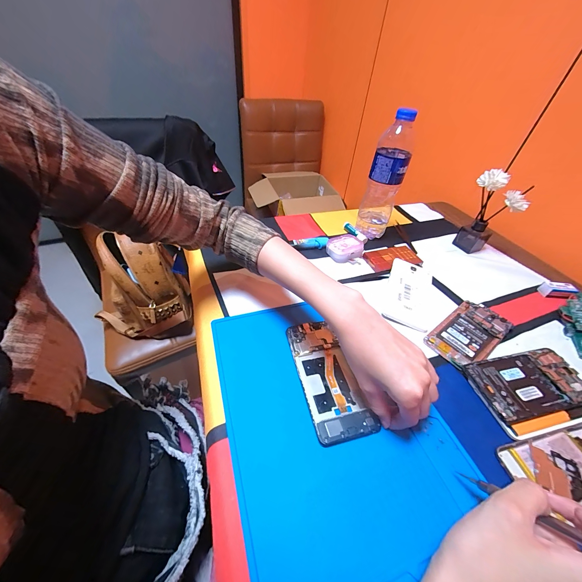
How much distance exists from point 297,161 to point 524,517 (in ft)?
4.73

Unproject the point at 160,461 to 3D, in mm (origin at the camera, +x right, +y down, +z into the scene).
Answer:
(-158, 208, 312)

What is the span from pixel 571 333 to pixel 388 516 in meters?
0.41

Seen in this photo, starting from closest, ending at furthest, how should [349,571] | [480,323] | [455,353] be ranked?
[349,571] → [455,353] → [480,323]

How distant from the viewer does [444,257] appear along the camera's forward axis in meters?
0.54

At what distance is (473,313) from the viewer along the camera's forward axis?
407 mm

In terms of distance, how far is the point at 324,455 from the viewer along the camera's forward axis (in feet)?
0.83

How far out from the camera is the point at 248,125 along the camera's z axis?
3.846 ft

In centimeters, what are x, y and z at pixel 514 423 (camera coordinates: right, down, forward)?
(25.0, 14.7, 28.6)

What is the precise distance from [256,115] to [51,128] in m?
1.17

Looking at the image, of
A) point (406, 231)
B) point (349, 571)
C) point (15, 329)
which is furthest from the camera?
point (406, 231)

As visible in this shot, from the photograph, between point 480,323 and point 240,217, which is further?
point 480,323

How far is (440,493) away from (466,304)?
294 mm

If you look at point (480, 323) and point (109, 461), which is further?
point (480, 323)

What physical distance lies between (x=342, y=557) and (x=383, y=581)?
0.03 m

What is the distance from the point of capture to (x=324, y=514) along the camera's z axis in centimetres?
22.6

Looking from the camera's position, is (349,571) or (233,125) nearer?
(349,571)

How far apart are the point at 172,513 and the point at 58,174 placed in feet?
1.16

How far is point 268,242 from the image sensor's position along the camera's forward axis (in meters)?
0.32

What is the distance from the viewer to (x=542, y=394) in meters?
0.31

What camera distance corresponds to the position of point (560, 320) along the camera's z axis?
0.42 metres

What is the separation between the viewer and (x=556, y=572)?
0.14m

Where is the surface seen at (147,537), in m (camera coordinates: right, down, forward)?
(-0.146, 0.251, 0.261)
